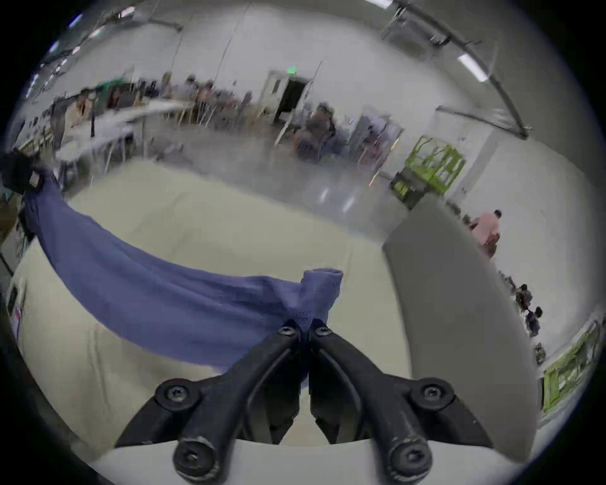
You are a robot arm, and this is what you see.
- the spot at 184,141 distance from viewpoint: 244 cm.
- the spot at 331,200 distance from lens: 271 cm.
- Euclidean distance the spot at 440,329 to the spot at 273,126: 681 cm.
